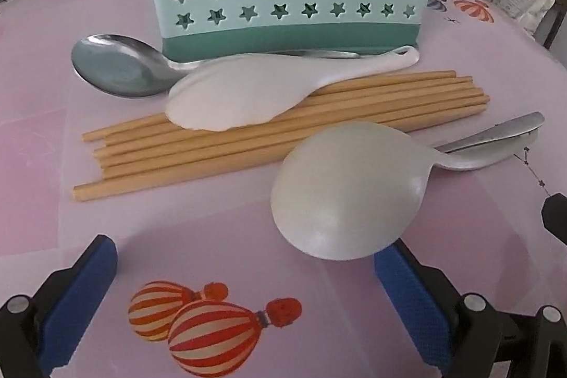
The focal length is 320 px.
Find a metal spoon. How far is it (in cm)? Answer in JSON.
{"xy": [119, 69], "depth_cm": 14.9}
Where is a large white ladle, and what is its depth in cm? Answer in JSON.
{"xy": [348, 194], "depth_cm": 10.2}
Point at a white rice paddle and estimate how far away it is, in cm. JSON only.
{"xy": [234, 95], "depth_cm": 14.7}
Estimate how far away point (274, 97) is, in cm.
14.9
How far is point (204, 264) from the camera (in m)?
0.113
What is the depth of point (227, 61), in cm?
16.1
